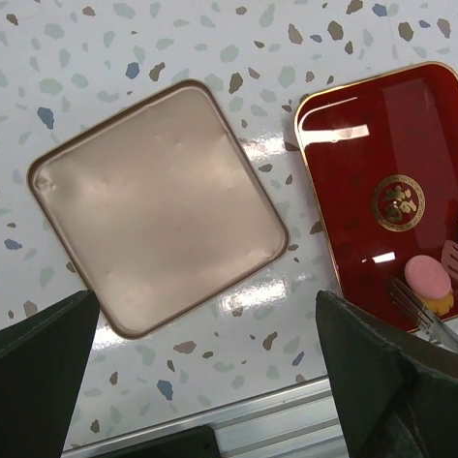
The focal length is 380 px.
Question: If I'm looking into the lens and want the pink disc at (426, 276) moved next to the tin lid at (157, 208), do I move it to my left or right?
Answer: Right.

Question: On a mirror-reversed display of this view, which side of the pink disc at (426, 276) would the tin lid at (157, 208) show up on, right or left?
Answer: Right.

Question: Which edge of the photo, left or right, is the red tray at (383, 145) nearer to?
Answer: Right.

